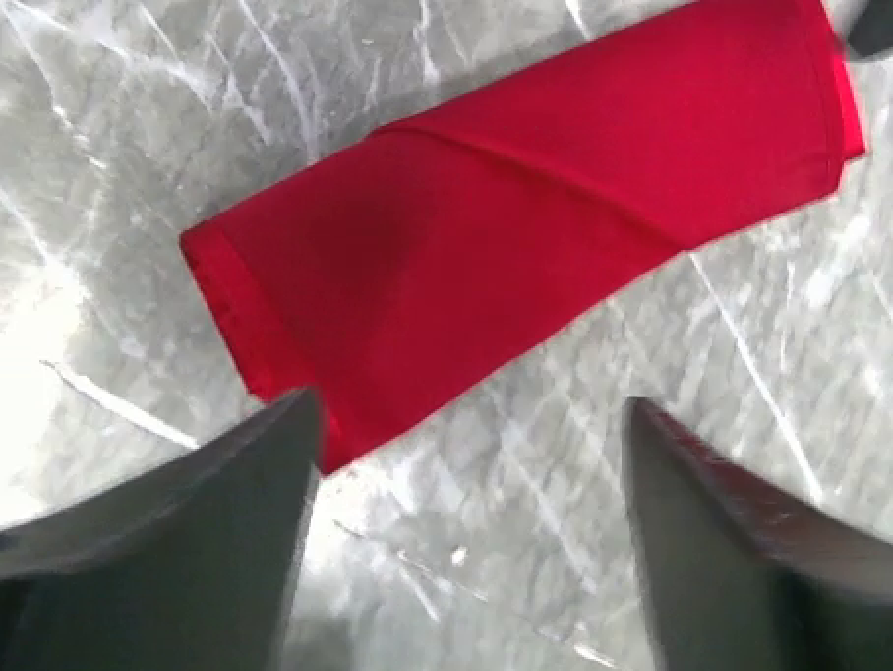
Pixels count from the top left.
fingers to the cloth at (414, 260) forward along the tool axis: 0.076 meters
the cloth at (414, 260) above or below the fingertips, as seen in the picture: above
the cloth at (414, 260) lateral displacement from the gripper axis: left 0.021 meters
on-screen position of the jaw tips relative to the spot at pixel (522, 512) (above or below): above
